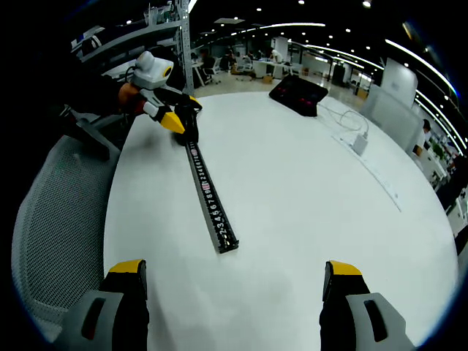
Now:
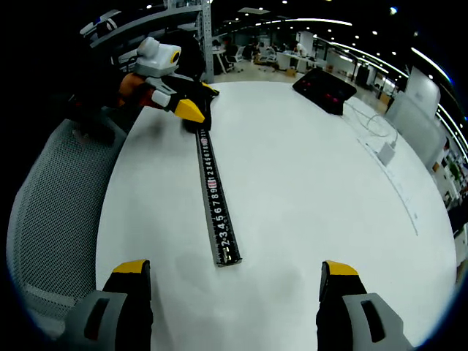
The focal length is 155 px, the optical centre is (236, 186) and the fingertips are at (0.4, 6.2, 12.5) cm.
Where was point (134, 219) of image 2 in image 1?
[138, 223]
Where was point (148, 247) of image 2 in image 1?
[151, 250]
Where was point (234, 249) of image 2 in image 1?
[231, 235]
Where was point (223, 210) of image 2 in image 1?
[218, 206]
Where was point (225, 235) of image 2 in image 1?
[222, 226]
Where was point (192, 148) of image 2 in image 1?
[184, 158]
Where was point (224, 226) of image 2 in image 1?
[220, 218]
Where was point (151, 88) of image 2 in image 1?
[143, 100]
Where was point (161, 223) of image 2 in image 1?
[163, 223]
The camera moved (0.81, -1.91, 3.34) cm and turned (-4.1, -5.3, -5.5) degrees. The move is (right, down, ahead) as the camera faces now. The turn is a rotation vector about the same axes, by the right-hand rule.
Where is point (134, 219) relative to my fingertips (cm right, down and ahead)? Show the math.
Same point in image 1: (138, 223)
Lens distortion: large, but it mostly cancels out here
With the camera's turn undone = (138, 223) rotated by (4.1, 5.3, 5.5) degrees = (156, 202)
Shift in x = 156 - 134 = 22 px
Pixels from centre = 156 - 236 = -80 px
Depth = (focal length × move right - pixels from centre × move ahead) / shift = (155 × 0.81 - (-80) × 3.34) / 22 = (125.55 - (-267.2)) / 22 = 392.75 / 22 = 17.9 cm
Right of the camera ≈ -14.0 cm
Down from the camera ≈ 4.7 cm
Offset = (right, down, depth) - fingertips = (-14.0, 4.7, 17.9) - (0.4, 6.2, 12.5) = (-14.4, -1.5, 5.4) cm
Would the fingertips close on that exact spot? no
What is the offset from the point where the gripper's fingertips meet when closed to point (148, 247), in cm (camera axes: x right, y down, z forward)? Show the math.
Same point in image 1: (151, 250)
Lens distortion: too large to triangulate
Depth by eye ≈ 15.5 cm
Right of the camera ≈ -10.6 cm
Down from the camera ≈ 7.4 cm
Offset = (right, down, depth) - fingertips = (-10.6, 7.4, 15.5) - (0.4, 6.2, 12.5) = (-11.0, 1.2, 3.0) cm
Would the fingertips close on that exact spot? no
